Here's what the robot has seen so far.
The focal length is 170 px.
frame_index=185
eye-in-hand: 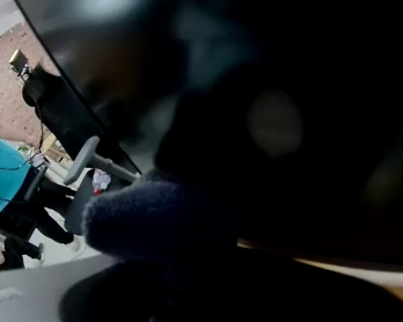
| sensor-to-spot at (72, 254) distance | 1.170 m. |
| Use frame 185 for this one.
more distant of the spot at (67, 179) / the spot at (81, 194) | The spot at (81, 194). |
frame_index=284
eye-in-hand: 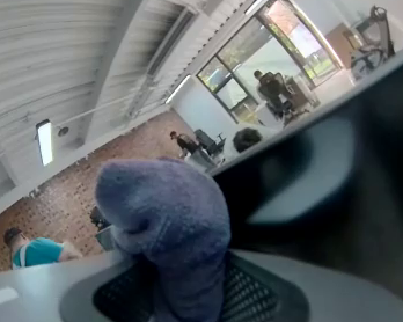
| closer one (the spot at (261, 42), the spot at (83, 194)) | The spot at (83, 194). |
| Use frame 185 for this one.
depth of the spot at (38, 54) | 2.020 m. |
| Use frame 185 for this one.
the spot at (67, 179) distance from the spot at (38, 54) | 3.414 m. |
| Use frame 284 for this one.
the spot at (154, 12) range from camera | 2.004 m. |
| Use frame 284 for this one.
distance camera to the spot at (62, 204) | 2.826 m. |
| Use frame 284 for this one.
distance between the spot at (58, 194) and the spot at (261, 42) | 6.210 m. |
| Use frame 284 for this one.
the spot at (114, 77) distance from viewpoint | 2.684 m. |
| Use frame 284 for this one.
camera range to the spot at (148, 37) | 2.441 m. |
